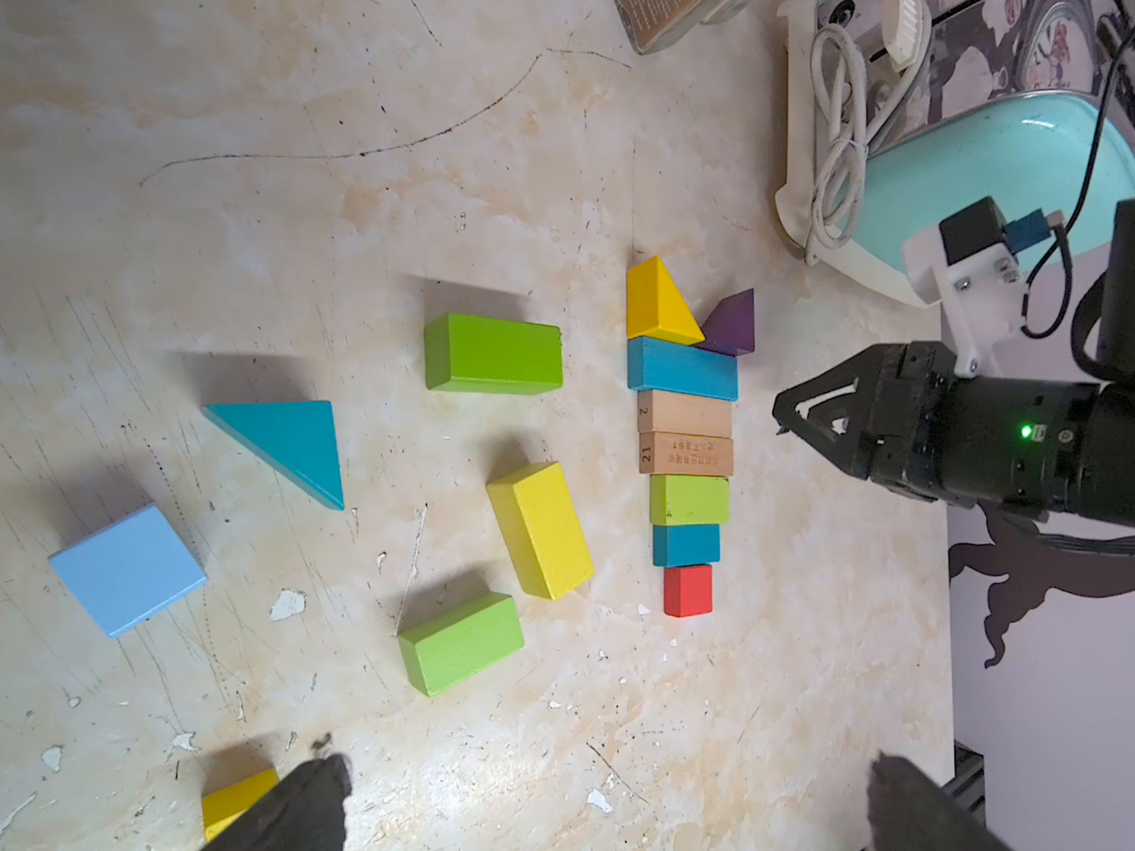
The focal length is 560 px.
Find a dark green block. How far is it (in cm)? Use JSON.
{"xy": [483, 353], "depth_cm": 25.7}
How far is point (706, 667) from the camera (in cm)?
38.6
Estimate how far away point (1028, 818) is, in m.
0.645
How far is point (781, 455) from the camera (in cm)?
44.9
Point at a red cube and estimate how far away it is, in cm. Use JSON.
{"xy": [687, 582], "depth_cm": 35.6}
